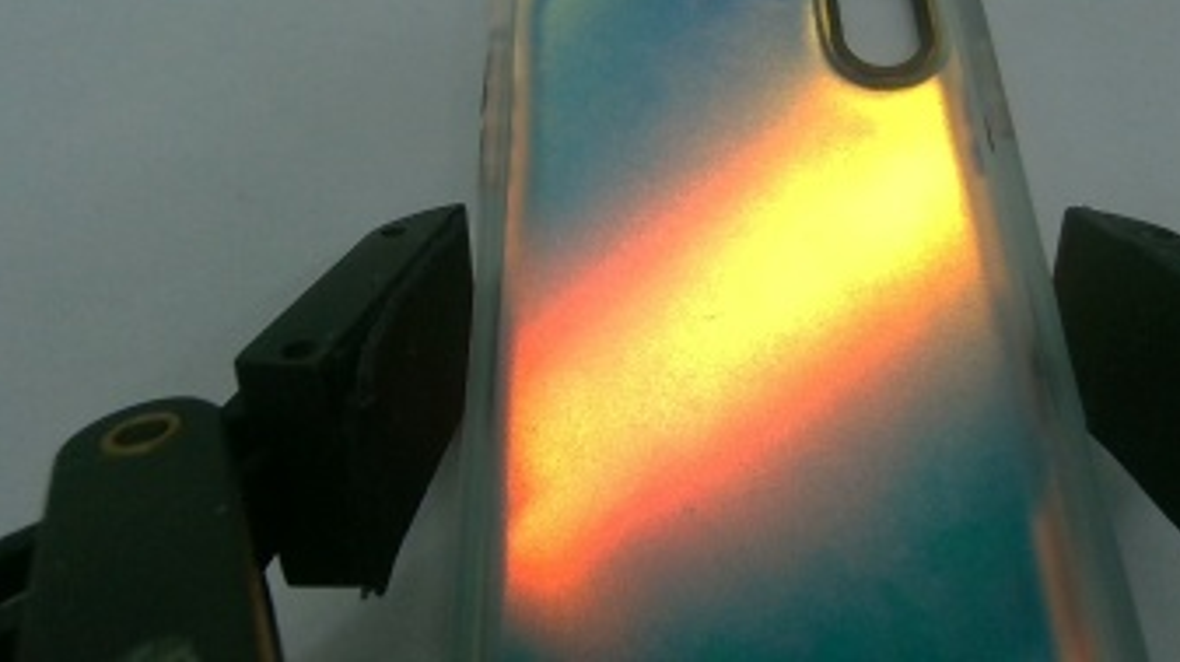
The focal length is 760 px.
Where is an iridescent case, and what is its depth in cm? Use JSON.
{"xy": [772, 453], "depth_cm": 7.8}
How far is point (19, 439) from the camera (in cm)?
10.1
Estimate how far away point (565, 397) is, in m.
0.081
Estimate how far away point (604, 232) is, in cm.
9.0
